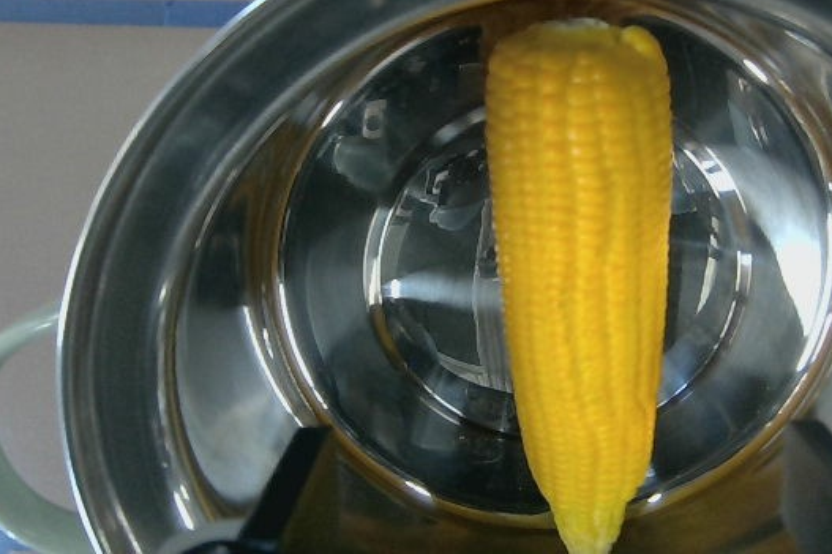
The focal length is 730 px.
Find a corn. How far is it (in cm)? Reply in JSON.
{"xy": [578, 104], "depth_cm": 18.0}
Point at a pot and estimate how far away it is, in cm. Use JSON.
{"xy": [283, 269], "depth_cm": 23.8}
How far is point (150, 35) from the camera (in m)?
0.271
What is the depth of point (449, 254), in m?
0.255
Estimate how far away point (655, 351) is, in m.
0.215
